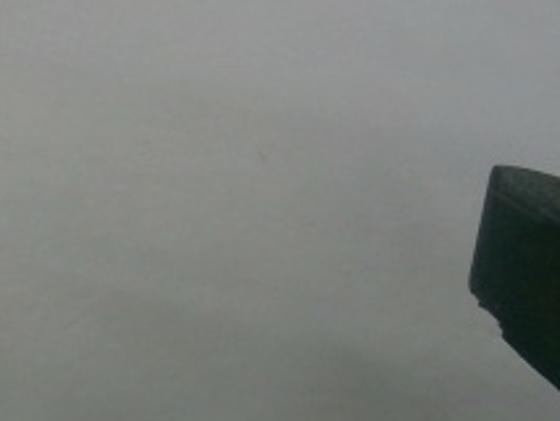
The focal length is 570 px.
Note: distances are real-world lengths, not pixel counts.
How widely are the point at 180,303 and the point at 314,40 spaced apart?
0.093 meters

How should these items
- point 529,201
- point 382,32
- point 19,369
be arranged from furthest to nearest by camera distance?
point 382,32
point 19,369
point 529,201

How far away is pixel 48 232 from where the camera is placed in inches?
5.16

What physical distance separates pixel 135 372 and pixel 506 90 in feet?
0.430

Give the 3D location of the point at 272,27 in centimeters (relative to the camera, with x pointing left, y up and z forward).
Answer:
(0.3, 5.6, 17.7)

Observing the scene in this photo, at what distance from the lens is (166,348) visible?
123mm

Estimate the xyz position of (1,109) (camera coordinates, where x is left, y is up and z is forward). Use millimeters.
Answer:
(76, 28, 146)

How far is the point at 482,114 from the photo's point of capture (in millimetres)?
171

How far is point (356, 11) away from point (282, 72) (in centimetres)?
3.6

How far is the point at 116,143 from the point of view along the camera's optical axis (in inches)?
5.78

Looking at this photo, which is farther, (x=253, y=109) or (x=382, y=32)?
(x=382, y=32)

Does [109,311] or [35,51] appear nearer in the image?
[109,311]

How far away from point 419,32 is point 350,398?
115 mm

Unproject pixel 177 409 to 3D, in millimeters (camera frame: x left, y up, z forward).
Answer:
(21, -41, 117)

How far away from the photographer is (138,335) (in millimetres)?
123

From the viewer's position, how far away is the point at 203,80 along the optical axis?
0.162 m

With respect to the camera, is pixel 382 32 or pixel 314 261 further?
pixel 382 32

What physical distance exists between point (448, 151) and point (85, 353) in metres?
0.107

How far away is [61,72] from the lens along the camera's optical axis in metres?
0.156

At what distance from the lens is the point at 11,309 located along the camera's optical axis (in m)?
0.121

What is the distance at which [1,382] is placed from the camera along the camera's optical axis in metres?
0.113

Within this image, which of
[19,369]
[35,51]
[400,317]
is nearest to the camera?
[19,369]
